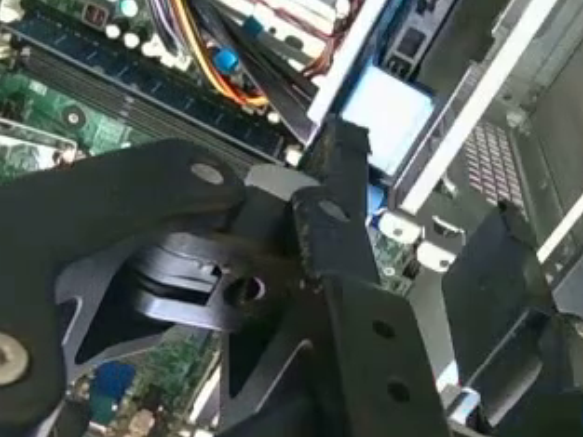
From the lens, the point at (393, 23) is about 0.207 m away.
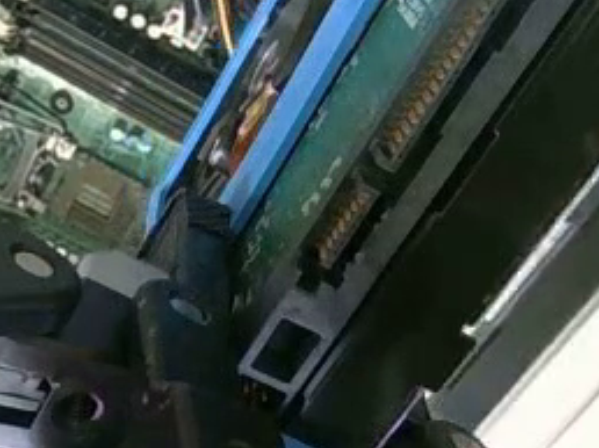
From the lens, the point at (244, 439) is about 0.094 m away.
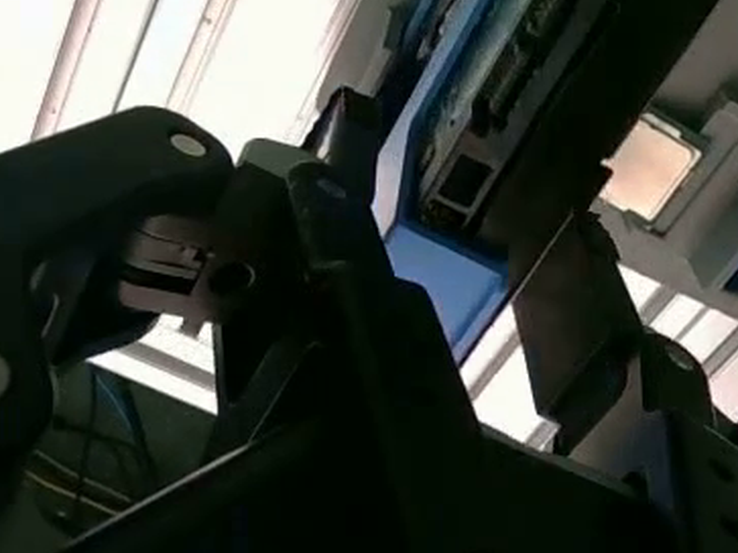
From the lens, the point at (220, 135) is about 0.294 m away.
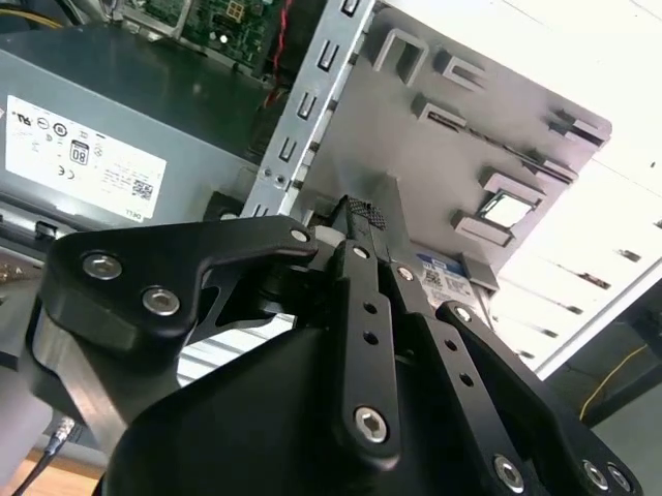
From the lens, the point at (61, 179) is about 0.215 m away.
